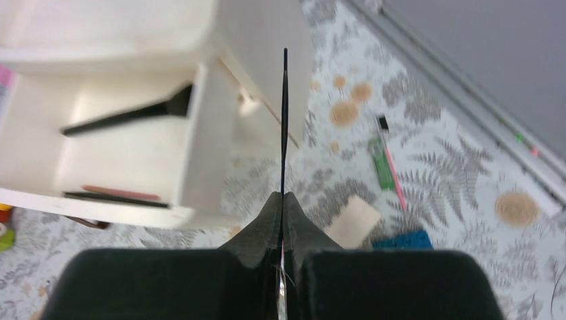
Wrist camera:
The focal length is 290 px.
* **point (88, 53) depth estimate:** 24.5 centimetres
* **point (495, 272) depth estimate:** 32.1 centimetres
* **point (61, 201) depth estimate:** 24.3 centimetres
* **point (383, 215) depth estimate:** 37.4 centimetres
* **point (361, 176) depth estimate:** 39.7 centimetres
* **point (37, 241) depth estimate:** 54.0 centimetres
